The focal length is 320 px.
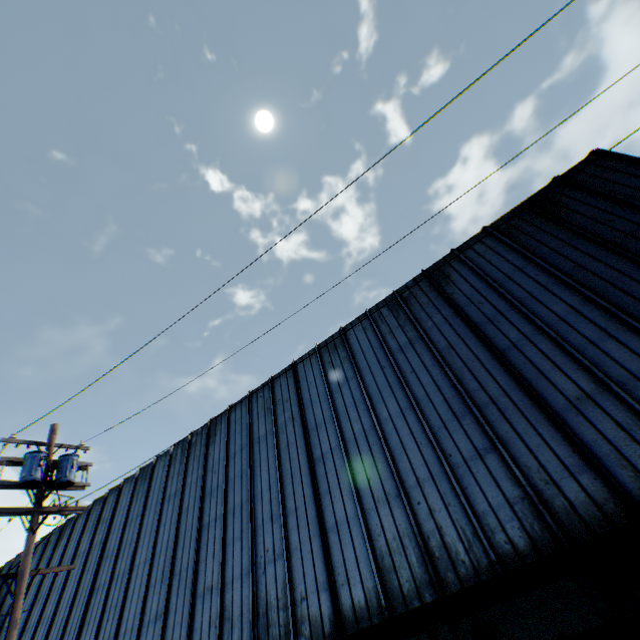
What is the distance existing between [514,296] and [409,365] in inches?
158

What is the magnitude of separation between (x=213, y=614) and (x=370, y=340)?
10708 mm

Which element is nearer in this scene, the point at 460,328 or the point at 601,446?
the point at 601,446

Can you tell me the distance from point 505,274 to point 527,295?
1229 millimetres

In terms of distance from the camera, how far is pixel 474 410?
9.00 meters

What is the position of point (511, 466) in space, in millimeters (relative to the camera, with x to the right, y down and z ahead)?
(4675, 3605, 7858)

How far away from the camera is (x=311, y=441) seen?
474 inches

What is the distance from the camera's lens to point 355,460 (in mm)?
10481

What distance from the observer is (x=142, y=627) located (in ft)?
38.9

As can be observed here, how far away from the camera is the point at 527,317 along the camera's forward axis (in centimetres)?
973

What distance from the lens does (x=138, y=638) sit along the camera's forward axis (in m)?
11.7

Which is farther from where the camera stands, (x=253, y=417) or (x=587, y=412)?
(x=253, y=417)

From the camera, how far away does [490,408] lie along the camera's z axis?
29.2 feet

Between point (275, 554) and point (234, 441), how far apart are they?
5421 mm

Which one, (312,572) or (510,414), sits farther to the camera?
(312,572)

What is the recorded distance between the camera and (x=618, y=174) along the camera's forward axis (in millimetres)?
10610

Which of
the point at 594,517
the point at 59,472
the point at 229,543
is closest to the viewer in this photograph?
the point at 594,517

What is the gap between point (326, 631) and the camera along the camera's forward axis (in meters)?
8.24

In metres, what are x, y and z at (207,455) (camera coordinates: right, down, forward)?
(-5.41, 6.52, 15.35)

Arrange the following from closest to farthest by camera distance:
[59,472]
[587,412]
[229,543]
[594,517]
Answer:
[594,517] < [587,412] < [59,472] < [229,543]

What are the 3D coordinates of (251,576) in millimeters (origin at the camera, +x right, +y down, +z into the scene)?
(-2204, 8212, 10265)

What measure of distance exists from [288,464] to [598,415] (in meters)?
9.50

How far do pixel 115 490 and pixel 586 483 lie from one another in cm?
2219
